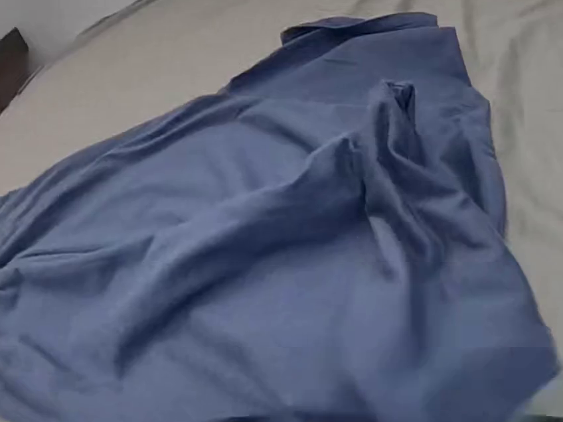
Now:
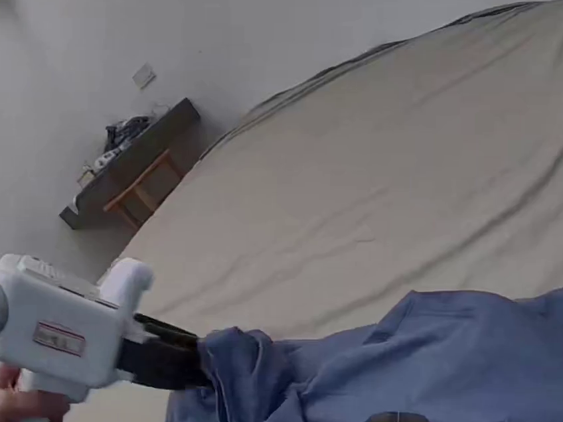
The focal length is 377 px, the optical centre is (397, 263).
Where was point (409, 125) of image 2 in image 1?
[184, 41]
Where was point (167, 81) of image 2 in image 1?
[0, 10]
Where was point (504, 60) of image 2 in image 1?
out of view
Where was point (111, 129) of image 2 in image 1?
out of view
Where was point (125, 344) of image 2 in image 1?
moved
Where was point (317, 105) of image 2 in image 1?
[125, 28]
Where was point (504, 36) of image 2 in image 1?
out of view
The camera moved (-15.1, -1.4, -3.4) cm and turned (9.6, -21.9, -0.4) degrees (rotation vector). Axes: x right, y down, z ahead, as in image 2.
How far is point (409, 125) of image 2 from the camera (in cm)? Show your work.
In image 1: (184, 41)
Lens distortion: too large to triangulate
Depth: about 65.5 cm
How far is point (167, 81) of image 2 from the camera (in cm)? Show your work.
In image 1: (0, 10)
Lens distortion: too large to triangulate
Depth: about 158.5 cm
